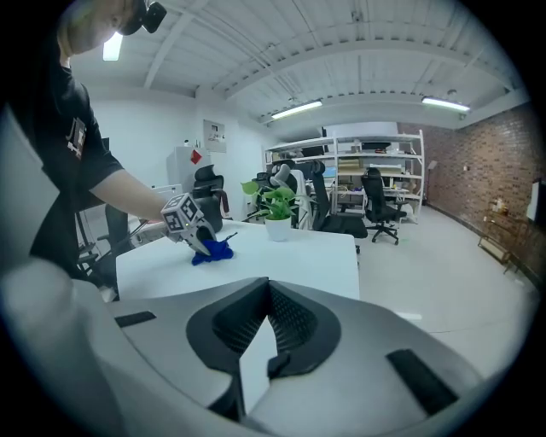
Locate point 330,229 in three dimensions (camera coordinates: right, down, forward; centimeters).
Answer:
(58.5, 14.6, 120.8)

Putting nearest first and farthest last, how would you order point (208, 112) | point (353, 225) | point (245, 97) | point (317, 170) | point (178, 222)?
1. point (178, 222)
2. point (353, 225)
3. point (317, 170)
4. point (208, 112)
5. point (245, 97)

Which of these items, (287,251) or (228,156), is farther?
(228,156)

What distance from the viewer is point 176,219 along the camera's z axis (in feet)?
0.889

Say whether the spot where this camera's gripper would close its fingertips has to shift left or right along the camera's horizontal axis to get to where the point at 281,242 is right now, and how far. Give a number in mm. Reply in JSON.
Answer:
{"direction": "right", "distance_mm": 43}

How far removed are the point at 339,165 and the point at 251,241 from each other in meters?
2.767

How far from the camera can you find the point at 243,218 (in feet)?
9.946

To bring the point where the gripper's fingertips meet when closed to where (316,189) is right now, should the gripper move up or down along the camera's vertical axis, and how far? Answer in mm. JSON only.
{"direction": "up", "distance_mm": 315}

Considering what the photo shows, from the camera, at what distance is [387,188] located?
200.2 cm

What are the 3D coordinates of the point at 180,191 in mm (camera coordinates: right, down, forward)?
(-801, -201, 980)

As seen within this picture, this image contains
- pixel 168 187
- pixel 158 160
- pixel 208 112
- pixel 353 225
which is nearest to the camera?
pixel 168 187

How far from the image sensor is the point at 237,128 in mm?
2431

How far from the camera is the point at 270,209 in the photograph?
44.2cm

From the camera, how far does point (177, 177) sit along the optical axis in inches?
54.02

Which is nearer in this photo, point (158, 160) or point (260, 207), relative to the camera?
point (158, 160)

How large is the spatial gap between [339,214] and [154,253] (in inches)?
50.29

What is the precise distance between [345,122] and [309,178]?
7.684 feet

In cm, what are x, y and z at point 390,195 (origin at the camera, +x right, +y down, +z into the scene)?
(240.0, -37.8, 204.3)

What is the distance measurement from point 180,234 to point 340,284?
40.2 cm

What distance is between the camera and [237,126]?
95.55 inches

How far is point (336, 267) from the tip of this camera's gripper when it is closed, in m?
0.256

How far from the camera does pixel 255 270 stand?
307mm

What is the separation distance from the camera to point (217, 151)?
214.1 centimetres

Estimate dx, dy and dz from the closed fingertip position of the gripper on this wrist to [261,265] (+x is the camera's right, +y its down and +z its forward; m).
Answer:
(-0.021, 0.082, 0.223)

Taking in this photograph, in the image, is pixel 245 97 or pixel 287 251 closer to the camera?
pixel 287 251

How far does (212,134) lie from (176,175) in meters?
1.135

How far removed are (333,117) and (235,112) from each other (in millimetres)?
2611
